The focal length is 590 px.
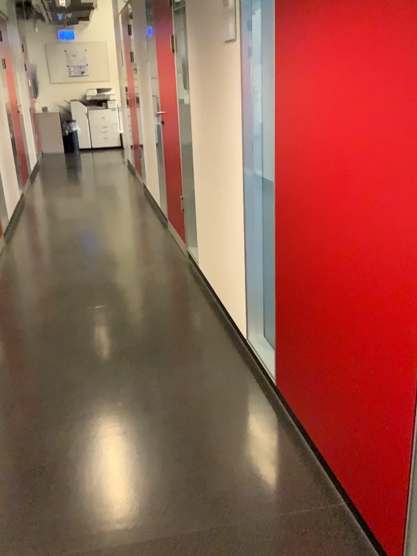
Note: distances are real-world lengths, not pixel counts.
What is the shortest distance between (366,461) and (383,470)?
0.11 meters

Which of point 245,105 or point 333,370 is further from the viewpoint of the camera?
point 245,105

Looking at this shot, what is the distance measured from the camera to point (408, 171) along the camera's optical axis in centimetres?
132

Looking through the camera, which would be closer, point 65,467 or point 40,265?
point 65,467

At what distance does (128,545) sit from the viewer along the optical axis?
1.83 metres

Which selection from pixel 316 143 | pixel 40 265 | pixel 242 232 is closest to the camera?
pixel 316 143

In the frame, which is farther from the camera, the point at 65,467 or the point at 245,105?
the point at 245,105

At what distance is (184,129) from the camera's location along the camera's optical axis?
13.9 ft

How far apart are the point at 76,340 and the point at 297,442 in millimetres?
1493

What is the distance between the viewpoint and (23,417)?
2534 millimetres

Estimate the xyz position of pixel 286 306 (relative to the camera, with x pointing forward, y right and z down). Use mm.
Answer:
(2305, 304, 114)

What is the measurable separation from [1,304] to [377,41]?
10.1 feet

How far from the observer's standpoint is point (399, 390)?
1.48m

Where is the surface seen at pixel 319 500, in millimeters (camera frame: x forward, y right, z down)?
(1991, 374, 751)

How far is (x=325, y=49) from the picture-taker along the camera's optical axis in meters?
1.68

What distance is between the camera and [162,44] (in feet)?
14.7

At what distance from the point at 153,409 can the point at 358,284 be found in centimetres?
125

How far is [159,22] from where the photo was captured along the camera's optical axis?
4433mm

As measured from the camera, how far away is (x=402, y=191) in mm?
1358

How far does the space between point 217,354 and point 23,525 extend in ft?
4.46

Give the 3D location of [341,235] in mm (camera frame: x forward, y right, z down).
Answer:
(1733, 390, -125)

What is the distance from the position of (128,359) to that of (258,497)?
122cm

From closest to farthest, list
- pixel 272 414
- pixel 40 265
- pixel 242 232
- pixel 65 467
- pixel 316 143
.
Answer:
pixel 316 143
pixel 65 467
pixel 272 414
pixel 242 232
pixel 40 265
